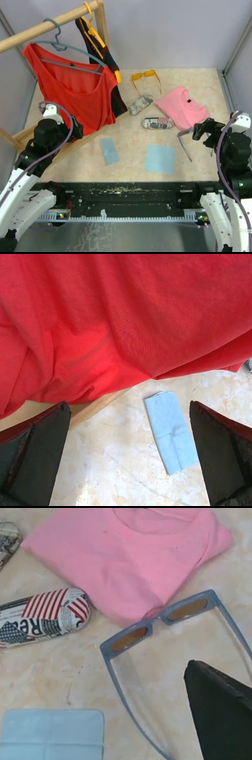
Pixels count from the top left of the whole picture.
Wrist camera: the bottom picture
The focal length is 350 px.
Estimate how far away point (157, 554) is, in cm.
44.8
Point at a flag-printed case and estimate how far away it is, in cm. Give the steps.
Position in the image: (36, 618)
Edges: (29, 596), (40, 640)
Span in pixels = √((40 − 29)² + (640 − 596)²) = 45 px
Real span ≈ 6.1 cm
Depth = focal length × real span ÷ span in pixels = 350 × 6.1 ÷ 45 = 47.4 cm
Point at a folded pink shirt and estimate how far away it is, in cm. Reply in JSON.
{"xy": [129, 536], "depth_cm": 46.9}
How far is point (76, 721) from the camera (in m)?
0.42
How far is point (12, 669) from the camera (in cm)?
47.3
